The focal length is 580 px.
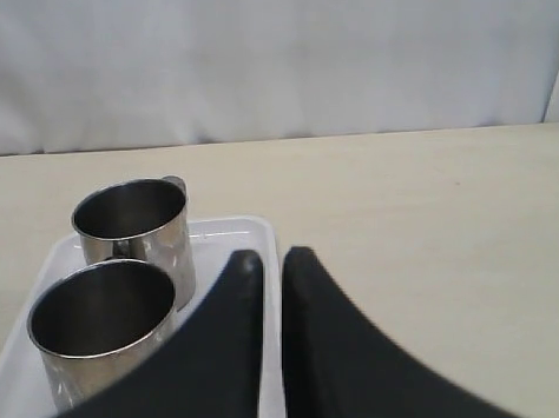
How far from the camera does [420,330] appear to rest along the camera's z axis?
426 millimetres

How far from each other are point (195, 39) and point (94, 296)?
0.358m

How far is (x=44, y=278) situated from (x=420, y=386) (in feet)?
1.496

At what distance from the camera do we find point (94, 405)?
2.46 inches

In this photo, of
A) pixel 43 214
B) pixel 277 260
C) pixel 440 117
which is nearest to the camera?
pixel 277 260

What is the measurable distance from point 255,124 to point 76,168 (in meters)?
0.220

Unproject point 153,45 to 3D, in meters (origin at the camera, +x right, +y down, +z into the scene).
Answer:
(-0.141, -0.185, 0.637)

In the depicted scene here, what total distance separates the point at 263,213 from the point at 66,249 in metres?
0.185

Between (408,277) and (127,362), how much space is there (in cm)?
24.9

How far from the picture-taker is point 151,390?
0.219ft

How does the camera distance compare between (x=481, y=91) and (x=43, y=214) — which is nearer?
(x=43, y=214)

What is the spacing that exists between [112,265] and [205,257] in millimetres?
139

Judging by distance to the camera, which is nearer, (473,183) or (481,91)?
(473,183)

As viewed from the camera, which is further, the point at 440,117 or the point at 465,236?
the point at 440,117

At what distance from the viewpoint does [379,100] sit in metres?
0.691

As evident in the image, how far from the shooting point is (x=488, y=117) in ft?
2.336

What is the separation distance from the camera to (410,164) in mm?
645

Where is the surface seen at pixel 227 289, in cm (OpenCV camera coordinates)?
(-0.9, 1.3, 9.7)

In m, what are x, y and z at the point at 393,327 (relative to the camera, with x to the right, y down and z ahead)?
(0.081, 0.084, 0.429)

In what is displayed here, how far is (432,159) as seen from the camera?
0.654 meters

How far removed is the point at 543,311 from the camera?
0.440 metres

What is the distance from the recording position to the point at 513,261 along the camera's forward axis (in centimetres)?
49.0

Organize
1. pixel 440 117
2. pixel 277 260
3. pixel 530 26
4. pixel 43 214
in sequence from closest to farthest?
pixel 277 260 < pixel 43 214 < pixel 530 26 < pixel 440 117
